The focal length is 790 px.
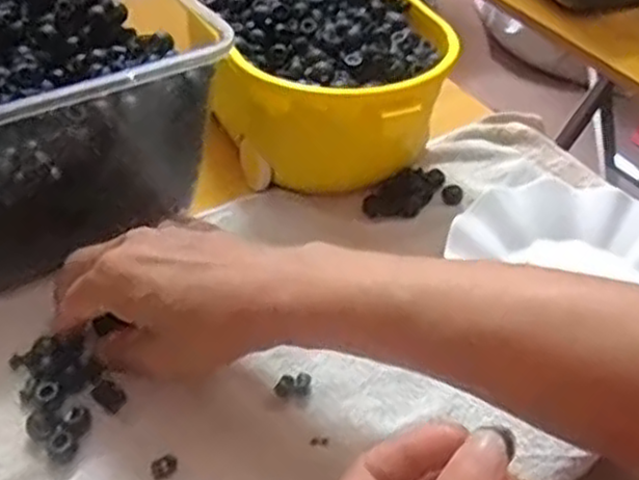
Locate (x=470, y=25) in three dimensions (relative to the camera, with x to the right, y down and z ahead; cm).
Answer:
(32.9, -46.8, 169.8)

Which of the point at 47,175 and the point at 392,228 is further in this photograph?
the point at 392,228

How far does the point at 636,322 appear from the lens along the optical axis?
33.2 cm

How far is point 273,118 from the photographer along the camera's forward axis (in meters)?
0.520

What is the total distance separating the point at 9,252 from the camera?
45.1 cm

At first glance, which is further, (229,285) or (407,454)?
(229,285)

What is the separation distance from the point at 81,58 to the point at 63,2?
0.048 metres

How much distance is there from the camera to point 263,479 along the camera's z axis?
0.408 meters

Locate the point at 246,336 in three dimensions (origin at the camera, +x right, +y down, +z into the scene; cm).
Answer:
(-3.6, 4.7, 38.9)

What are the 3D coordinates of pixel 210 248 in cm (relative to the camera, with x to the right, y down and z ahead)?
(-5.6, 0.4, 40.3)

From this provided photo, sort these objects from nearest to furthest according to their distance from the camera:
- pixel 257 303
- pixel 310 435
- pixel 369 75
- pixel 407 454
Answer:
pixel 407 454, pixel 257 303, pixel 310 435, pixel 369 75

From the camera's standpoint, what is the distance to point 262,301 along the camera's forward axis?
377 mm

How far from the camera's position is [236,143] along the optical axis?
582mm

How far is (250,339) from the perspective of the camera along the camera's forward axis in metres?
0.392

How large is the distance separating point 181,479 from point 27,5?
34.3 centimetres

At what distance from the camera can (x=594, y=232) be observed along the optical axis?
0.555 metres

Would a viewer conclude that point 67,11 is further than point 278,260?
Yes

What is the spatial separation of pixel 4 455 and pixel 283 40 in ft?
1.051

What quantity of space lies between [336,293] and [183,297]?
0.249 feet

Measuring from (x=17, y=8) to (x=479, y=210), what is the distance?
13.73 inches

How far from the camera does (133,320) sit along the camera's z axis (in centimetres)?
40.0

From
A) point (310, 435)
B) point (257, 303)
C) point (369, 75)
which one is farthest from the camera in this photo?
point (369, 75)

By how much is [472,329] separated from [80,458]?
0.211 metres
